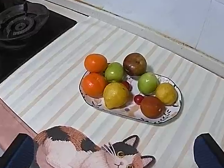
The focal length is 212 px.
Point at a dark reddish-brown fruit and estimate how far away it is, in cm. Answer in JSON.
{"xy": [134, 64], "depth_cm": 54.1}
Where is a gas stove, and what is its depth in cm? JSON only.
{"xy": [15, 33], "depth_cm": 70.5}
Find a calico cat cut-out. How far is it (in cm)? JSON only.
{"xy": [92, 156], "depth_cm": 45.9}
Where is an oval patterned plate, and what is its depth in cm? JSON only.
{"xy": [171, 113], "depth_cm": 51.5}
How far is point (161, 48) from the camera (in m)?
0.695
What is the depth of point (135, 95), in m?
0.543
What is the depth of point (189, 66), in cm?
64.4
